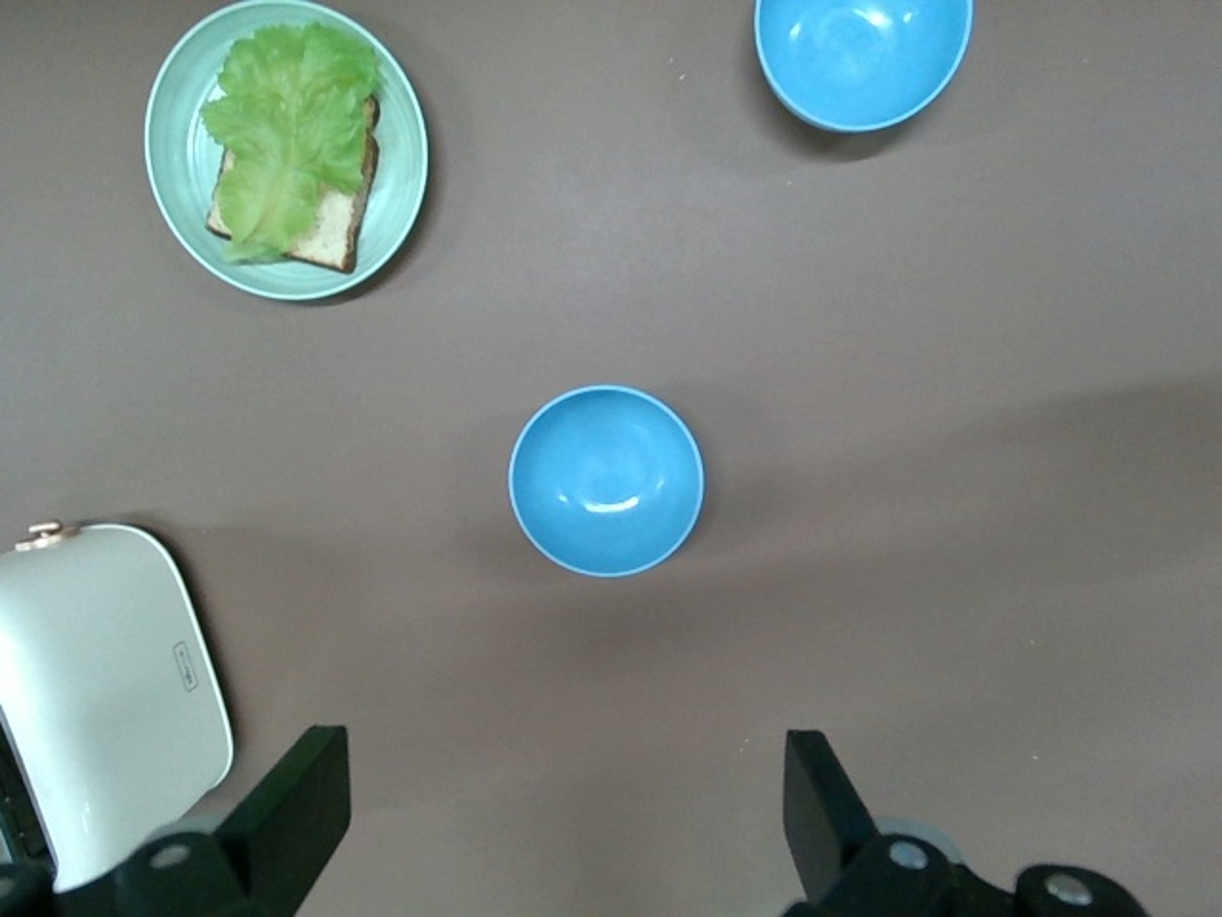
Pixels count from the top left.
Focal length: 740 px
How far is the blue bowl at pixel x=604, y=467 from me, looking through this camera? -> 54.8cm.
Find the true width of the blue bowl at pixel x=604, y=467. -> 13.6cm.
